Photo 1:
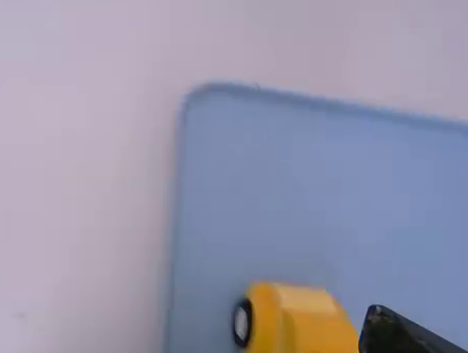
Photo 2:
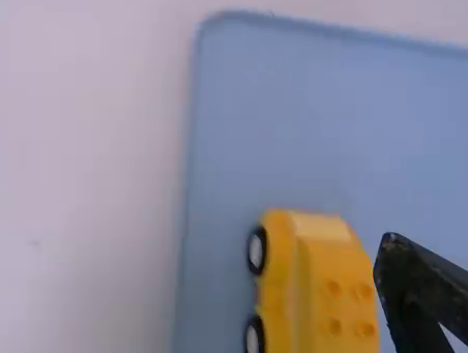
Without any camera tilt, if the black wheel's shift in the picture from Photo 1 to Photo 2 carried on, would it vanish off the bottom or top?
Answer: top
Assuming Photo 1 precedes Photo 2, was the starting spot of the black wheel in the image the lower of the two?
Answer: yes
